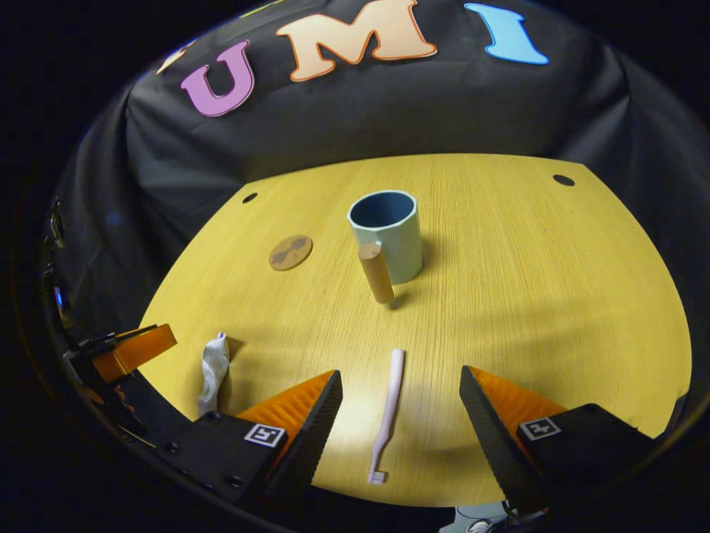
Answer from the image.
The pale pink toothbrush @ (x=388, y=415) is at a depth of 17.9 cm.
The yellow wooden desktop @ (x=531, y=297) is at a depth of 21.5 cm.
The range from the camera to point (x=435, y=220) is 35.3 cm.
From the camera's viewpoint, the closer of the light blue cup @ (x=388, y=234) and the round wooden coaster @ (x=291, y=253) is the light blue cup.
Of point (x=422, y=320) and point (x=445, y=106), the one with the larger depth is point (x=445, y=106).
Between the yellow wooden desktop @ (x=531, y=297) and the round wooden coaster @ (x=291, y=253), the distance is 36.3 cm.
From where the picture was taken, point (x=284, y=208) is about 51.9 cm away.
